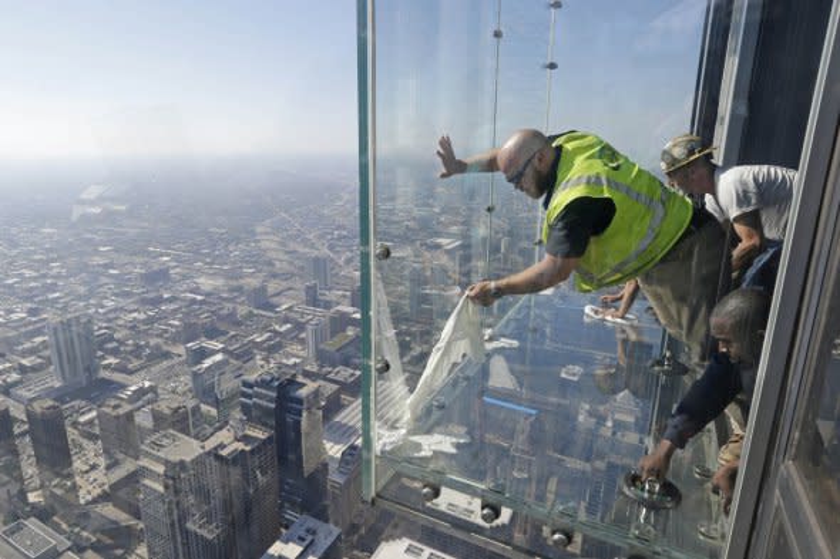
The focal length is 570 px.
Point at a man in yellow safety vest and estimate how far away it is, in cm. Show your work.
Position in the image: (608, 229)
Opposite edges: (440, 138), (719, 295)
Size in pixels = √((719 − 440)² + (295 − 138)²) = 320 px
Physical size ≈ 123.9 cm
Distance from the camera = focal length × physical size ÷ size in pixels = 570 × 123.9 ÷ 320 = 220.7 cm
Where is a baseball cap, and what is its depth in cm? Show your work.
Position in the image: (682, 151)
Opposite edges: (659, 162), (702, 142)
Size in pixels = √((702 − 659)² + (162 − 142)²) = 47 px
Physical size ≈ 20.9 cm
Distance from the camera = focal length × physical size ÷ size in pixels = 570 × 20.9 ÷ 47 = 253.5 cm
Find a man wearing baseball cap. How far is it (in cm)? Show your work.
Position in the image: (735, 199)
Opposite edges: (674, 138), (779, 251)
Size in pixels = √((779 − 674)² + (251 − 138)²) = 154 px
Physical size ≈ 61.6 cm
Distance from the camera = focal length × physical size ÷ size in pixels = 570 × 61.6 ÷ 154 = 228.0 cm
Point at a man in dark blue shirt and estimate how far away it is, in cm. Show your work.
Position in the image: (719, 383)
Opposite edges: (662, 477), (756, 289)
Size in pixels = √((756 − 662)² + (477 − 289)²) = 210 px
Physical size ≈ 72.7 cm
Distance from the camera = focal length × physical size ÷ size in pixels = 570 × 72.7 ÷ 210 = 197.3 cm
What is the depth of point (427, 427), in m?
2.737
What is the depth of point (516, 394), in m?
2.808
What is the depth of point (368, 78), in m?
2.298
